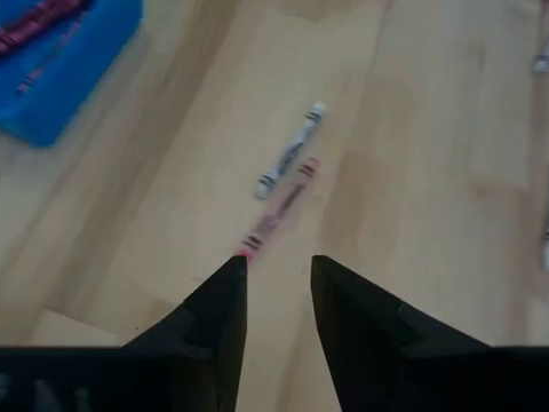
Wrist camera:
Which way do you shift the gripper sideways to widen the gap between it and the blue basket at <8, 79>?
right
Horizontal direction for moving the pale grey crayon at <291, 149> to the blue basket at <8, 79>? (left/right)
left
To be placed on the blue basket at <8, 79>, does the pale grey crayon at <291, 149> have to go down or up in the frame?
up
